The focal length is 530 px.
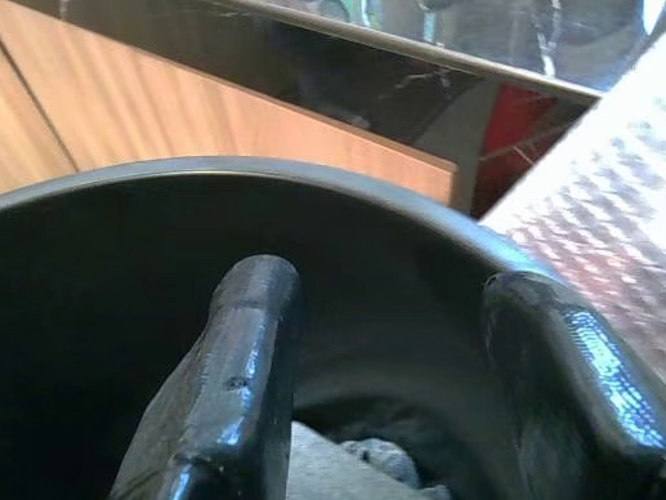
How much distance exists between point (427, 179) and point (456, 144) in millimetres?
54

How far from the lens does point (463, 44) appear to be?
1.225 feet

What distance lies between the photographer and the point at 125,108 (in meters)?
0.81

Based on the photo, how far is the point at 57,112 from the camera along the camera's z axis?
0.94m

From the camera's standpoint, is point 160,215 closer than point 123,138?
Yes

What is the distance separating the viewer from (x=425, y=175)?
469mm

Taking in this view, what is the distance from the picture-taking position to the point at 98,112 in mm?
876

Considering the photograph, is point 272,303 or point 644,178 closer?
point 272,303

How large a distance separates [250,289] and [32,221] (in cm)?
15.6

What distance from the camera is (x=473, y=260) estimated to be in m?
0.14

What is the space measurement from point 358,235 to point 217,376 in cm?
12.3

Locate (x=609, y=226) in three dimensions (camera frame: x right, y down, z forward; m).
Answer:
(0.088, -0.008, 0.165)

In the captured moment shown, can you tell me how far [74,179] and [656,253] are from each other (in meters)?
0.20

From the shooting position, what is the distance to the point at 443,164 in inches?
17.61

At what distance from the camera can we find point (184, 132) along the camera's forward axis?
737mm

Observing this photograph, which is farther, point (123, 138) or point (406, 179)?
point (123, 138)

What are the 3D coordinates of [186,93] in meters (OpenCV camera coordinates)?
(-0.184, -0.196, 0.659)
